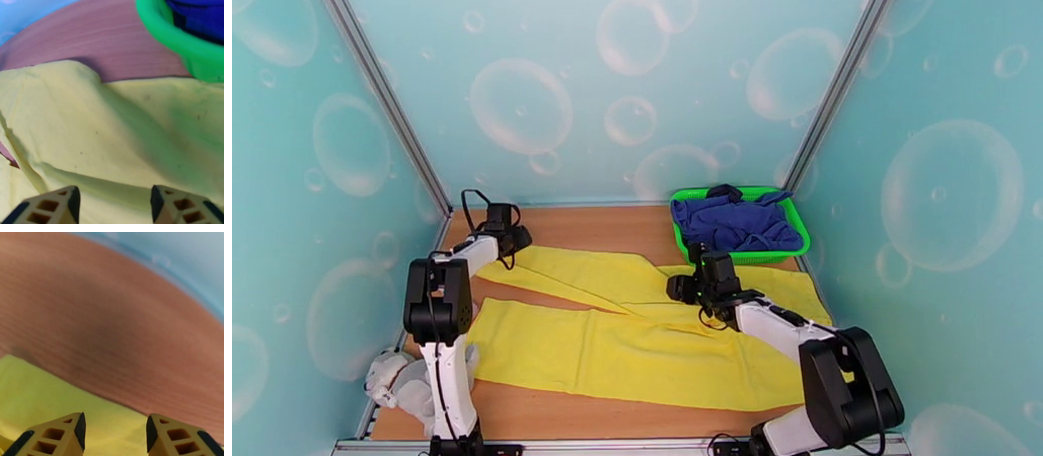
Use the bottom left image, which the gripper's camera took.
- Is the arm lined up on the fabric located at x=35, y=394, give or take 0.039 m?
- no
- how far till the fingertips are even with the fabric located at x=35, y=394
- approximately 0.027 m
